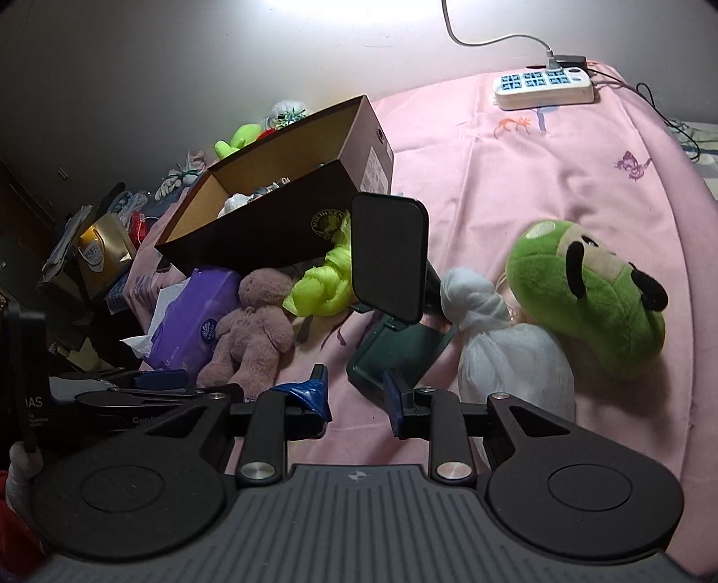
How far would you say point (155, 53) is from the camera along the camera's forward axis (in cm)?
64.4

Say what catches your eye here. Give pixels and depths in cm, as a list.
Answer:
- green frog plush (588, 296): 16.5 cm
- dark phone stand (391, 256): 22.0 cm
- white power strip (545, 88): 37.9 cm

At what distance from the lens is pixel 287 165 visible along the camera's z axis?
531 mm

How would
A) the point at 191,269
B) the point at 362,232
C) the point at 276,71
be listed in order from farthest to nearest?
1. the point at 276,71
2. the point at 191,269
3. the point at 362,232

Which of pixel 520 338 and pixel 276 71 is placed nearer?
pixel 520 338

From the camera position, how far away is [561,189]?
0.922 feet

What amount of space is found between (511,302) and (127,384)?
33.0cm

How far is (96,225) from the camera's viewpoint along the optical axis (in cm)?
80.7

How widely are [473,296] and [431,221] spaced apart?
16.0cm

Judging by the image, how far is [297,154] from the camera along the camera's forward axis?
51.2cm

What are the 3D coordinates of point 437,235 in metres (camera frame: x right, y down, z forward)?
(0.080, -0.057, 0.332)

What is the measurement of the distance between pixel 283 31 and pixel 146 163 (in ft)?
2.60

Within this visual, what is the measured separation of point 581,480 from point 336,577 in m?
0.05

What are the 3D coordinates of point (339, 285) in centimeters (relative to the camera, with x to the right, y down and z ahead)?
(-1.8, -0.6, 31.7)

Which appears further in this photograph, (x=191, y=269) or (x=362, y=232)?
(x=191, y=269)

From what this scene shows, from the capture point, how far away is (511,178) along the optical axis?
33.7 centimetres

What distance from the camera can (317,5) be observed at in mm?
513

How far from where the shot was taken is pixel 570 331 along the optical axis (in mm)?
182
